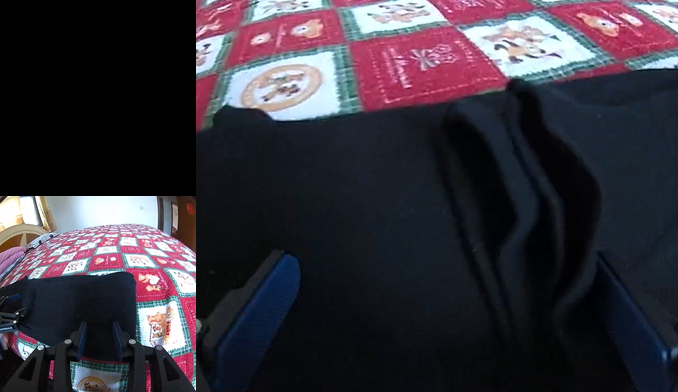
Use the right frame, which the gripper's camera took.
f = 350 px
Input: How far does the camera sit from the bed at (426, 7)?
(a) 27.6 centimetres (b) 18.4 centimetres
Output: (a)
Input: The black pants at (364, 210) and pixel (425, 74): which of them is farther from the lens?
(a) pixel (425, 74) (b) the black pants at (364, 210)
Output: (a)
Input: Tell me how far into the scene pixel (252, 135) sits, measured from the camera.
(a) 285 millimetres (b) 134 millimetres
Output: (b)
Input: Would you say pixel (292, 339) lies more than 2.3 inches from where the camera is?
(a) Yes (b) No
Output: (a)
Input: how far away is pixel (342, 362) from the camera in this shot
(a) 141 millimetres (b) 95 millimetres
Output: (b)
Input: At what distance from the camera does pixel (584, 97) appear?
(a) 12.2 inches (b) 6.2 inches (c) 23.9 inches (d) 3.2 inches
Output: (b)
